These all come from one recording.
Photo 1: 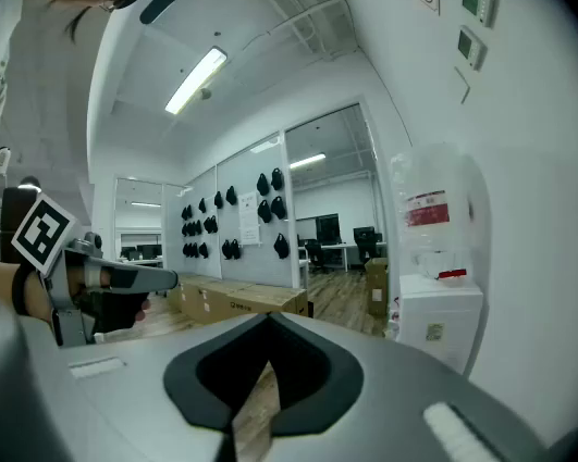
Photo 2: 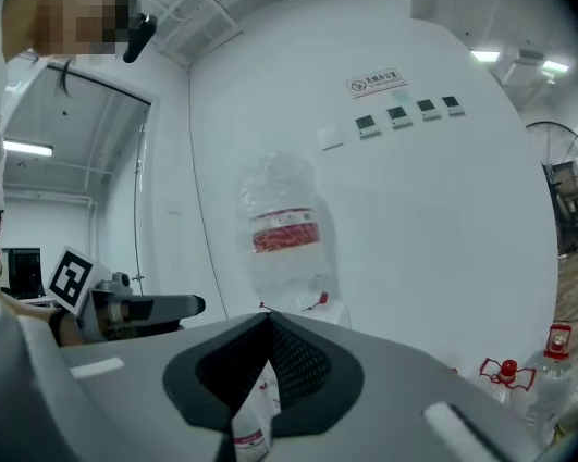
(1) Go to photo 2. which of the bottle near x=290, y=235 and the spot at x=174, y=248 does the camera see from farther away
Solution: spot at x=174, y=248
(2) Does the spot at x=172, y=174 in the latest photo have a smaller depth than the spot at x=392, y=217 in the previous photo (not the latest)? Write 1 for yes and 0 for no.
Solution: 1
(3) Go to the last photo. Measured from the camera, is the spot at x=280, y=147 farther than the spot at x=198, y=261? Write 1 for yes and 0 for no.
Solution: 0
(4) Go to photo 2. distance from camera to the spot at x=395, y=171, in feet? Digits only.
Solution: 1.8
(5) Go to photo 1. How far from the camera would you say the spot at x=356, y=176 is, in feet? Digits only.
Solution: 13.4
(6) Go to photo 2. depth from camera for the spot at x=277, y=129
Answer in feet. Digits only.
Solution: 2.5
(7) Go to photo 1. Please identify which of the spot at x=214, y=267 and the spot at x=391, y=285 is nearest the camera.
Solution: spot at x=391, y=285
